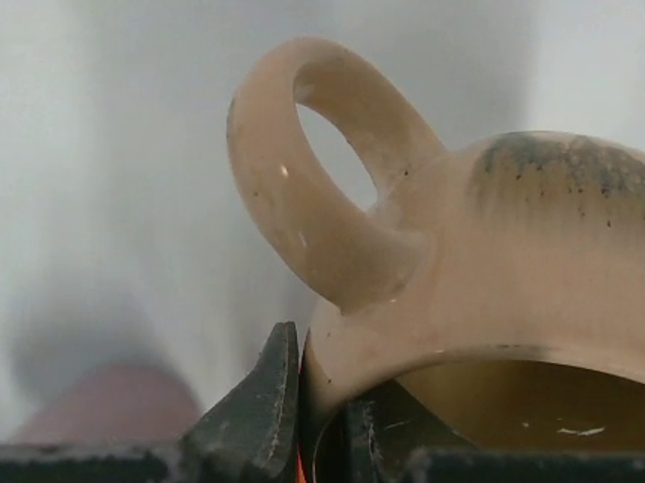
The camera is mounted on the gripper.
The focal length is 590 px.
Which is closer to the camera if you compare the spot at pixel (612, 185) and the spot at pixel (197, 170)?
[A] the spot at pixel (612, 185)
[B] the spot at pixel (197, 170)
A
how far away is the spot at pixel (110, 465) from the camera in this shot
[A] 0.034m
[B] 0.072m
A
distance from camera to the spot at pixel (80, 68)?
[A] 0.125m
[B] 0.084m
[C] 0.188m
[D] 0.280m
D
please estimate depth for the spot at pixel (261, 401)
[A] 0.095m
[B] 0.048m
A
